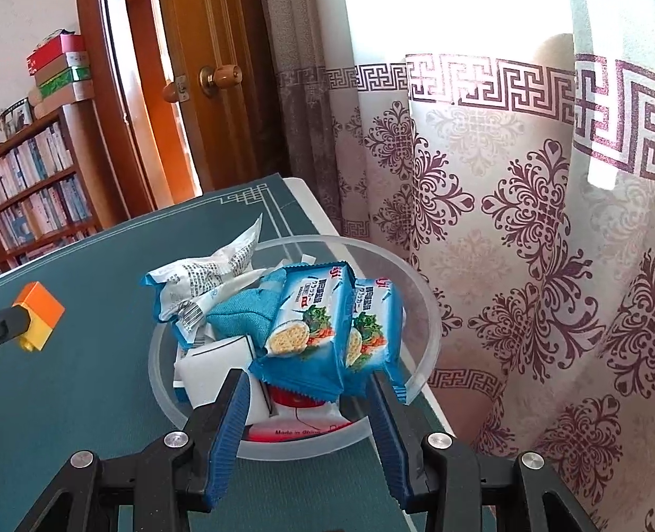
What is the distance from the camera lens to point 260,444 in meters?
0.155

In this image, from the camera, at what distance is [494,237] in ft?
1.027

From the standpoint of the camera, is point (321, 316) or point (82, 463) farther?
point (321, 316)

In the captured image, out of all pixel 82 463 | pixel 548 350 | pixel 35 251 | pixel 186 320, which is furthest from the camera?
pixel 35 251

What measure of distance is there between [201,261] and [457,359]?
362 mm

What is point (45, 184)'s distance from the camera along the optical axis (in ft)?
3.296

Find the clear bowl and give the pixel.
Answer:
[426,352]

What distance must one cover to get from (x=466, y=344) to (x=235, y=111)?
0.706 metres

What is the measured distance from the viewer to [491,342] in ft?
1.282

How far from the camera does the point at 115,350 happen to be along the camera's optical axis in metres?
0.273

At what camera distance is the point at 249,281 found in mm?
268

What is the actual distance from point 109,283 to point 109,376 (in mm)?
179

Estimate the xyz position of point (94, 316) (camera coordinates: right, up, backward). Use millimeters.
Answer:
(-282, -56, -320)

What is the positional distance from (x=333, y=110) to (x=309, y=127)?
5.63 inches

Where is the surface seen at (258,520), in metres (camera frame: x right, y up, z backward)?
(-0.039, -0.150, -0.147)

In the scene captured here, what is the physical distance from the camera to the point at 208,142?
0.620 m

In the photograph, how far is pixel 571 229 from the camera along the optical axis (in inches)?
5.31

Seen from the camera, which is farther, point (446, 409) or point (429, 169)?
point (446, 409)
